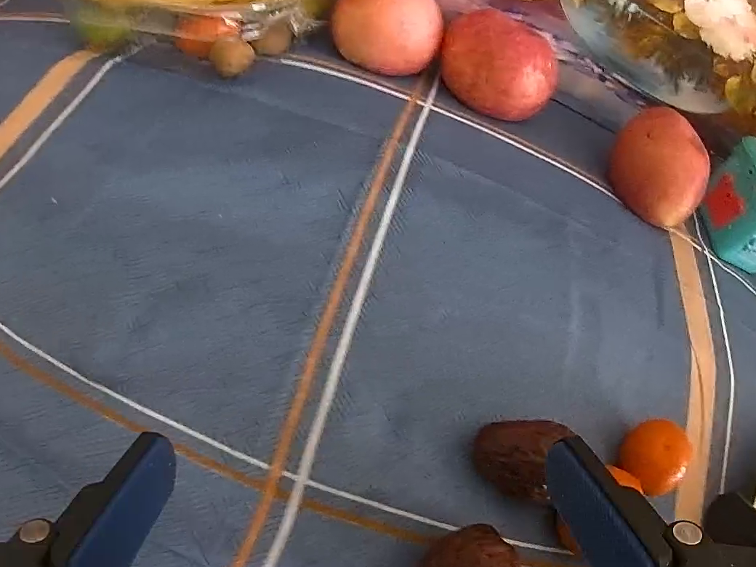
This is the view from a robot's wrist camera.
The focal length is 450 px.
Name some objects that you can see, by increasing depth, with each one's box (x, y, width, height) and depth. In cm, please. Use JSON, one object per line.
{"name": "brown dried date", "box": [472, 420, 100, 82], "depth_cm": 14.6}
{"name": "small orange tangerine", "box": [618, 419, 75, 77], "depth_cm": 15.2}
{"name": "small orange tangerine", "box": [174, 15, 65, 44], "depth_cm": 20.6}
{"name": "red apple", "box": [608, 106, 102, 122], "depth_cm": 21.5}
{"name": "red apple", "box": [441, 9, 117, 112], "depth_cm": 22.6}

